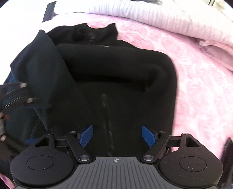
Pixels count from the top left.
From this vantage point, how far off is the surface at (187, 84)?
32.7 centimeters
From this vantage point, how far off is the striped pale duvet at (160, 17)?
39.4 centimeters
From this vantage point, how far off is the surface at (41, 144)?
6.7 centimeters
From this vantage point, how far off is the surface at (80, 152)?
6.3 centimeters
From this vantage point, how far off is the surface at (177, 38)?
45.3 centimeters
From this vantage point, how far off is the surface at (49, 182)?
3.3 centimeters
